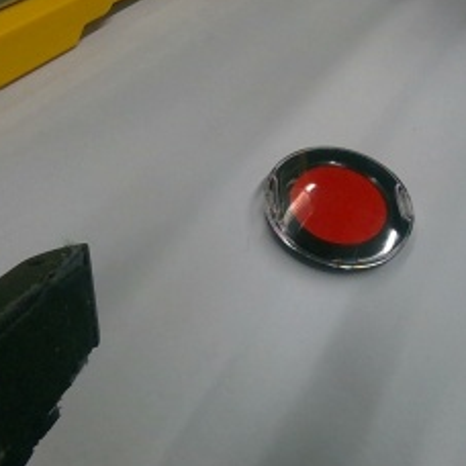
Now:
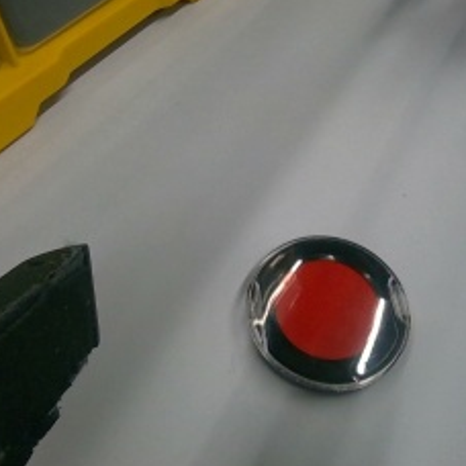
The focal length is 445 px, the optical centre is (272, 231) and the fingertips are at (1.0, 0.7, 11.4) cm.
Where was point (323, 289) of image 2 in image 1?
[334, 189]
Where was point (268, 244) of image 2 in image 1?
[286, 151]
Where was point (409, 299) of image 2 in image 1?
[414, 203]
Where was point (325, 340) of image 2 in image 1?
[335, 228]
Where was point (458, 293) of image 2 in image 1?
[460, 207]
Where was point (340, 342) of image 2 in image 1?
[348, 230]
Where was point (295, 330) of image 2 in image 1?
[308, 218]
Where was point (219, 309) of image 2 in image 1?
[238, 201]
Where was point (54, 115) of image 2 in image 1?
[95, 39]
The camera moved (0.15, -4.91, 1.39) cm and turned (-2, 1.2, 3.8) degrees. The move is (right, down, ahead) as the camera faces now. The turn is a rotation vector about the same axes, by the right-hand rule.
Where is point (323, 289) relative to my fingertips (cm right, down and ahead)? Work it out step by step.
In image 1: (334, 189)
Lens distortion: small
Corrected for the turn = (334, 189) rotated by (2, -1.2, -3.8) degrees = (321, 170)
Shift in y = 170 - 289 = -119 px
Pixels from centre = 170 - 231 = -61 px
Depth = (focal length * move down - pixels from centre * move ahead) / shift = (445 * (-4.91) - (-61) * 1.39) / (-119) = (-2184.95 - (-84.79)) / (-119) = -2100.16 / (-119) = 17.6 cm
Right of the camera = (x - centre x) * depth / focal length = (323 - 272) * 17.6 / 445 = 2.0 cm
Down from the camera = (y - centre y) * depth / focal length = (289 - 231) * 17.6 / 445 = 2.3 cm
Offset = (right, down, depth) - fingertips = (2.0, 2.3, 17.6) - (1.0, 0.7, 11.4) = (1.0, 1.6, 6.2) cm
If I closed now, would that point be between the fingertips? no
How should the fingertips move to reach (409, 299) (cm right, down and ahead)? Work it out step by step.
In image 1: (414, 203)
Lens distortion: small
Corrected for the turn = (414, 203) rotated by (2, -1.2, -3.8) degrees = (402, 179)
Shift in y = 179 - 299 = -120 px
Pixels from centre = 179 - 231 = -52 px
Depth = (focal length * move down - pixels from centre * move ahead) / shift = (445 * (-4.91) - (-52) * 1.39) / (-120) = (-2184.95 - (-72.28)) / (-120) = -2112.67 / (-120) = 17.6 cm
Right of the camera = (x - centre x) * depth / focal length = (409 - 272) * 17.6 / 445 = 5.4 cm
Down from the camera = (y - centre y) * depth / focal length = (299 - 231) * 17.6 / 445 = 2.7 cm
Offset = (right, down, depth) - fingertips = (5.4, 2.7, 17.6) - (1.0, 0.7, 11.4) = (4.4, 2.0, 6.2) cm
If I closed now, would that point be between the fingertips? no
